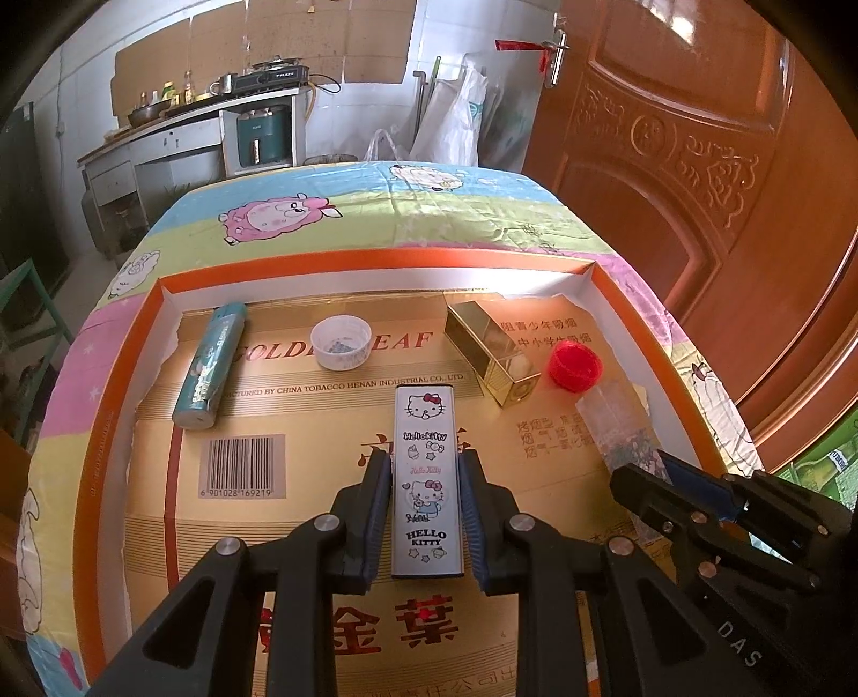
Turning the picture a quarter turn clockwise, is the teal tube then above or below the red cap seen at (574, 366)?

Above.

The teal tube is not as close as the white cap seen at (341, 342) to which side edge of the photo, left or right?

Right.

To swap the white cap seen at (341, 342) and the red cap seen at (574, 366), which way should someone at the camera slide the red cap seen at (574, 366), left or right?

Left.

